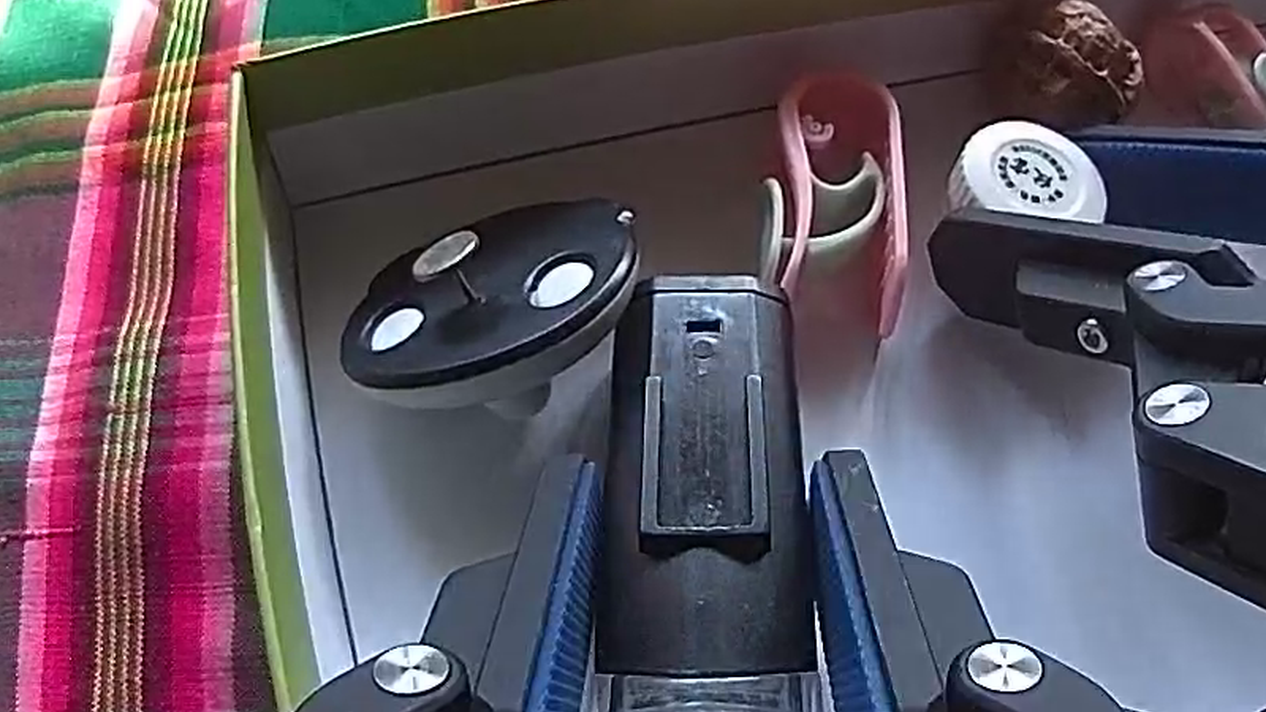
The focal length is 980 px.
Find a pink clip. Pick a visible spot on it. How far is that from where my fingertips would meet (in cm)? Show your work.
Where the fingertips would meet: pixel (700, 487), depth ~ 13.1 cm
Pink clip: pixel (839, 190), depth ~ 15.7 cm
Ahead = object depth - fingertip depth = 15.7 - 13.1 = 2.6 cm
Right of the fingertips ~ 2.2 cm
Down from the fingertips ~ -4.2 cm
Straight-line distance = sqrt(ahead**2 + right**2 + down**2) = sqrt(2.6**2 + 2.2**2 + (-4.2)**2) = 5.4 cm
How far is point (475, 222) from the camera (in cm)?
14.9
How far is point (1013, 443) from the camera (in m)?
0.147
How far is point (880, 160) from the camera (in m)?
0.161
